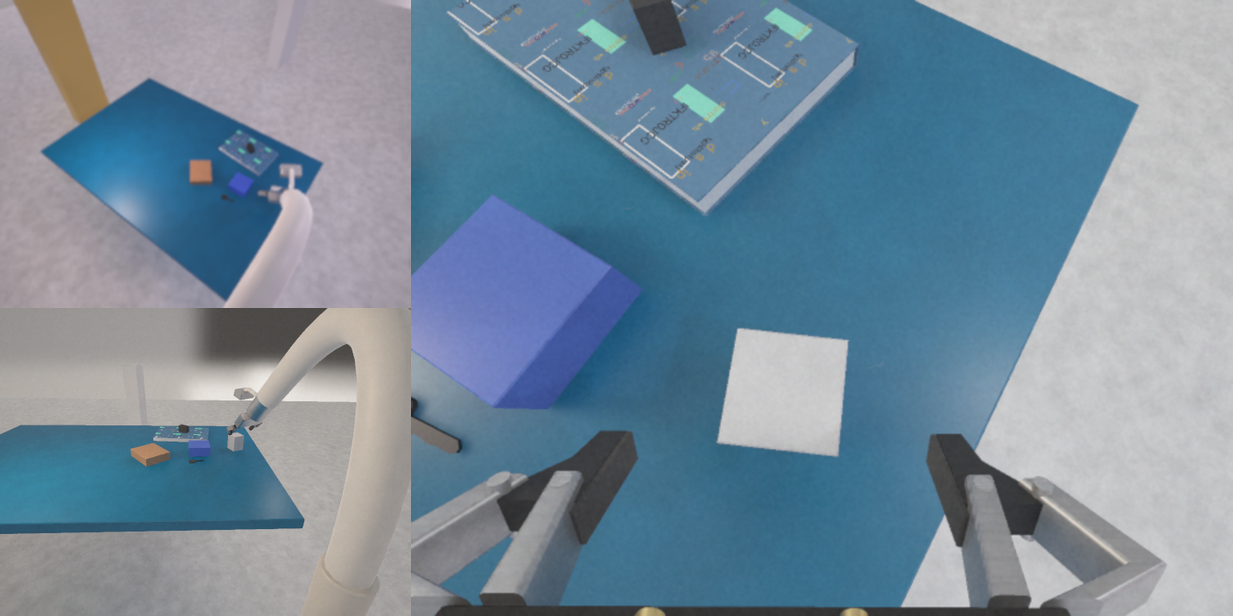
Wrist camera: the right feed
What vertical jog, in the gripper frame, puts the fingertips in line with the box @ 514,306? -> Offset is 0.021 m up.
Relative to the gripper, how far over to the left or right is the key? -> Probably 0.177 m to the left.
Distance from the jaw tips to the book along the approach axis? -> It's 0.167 m.
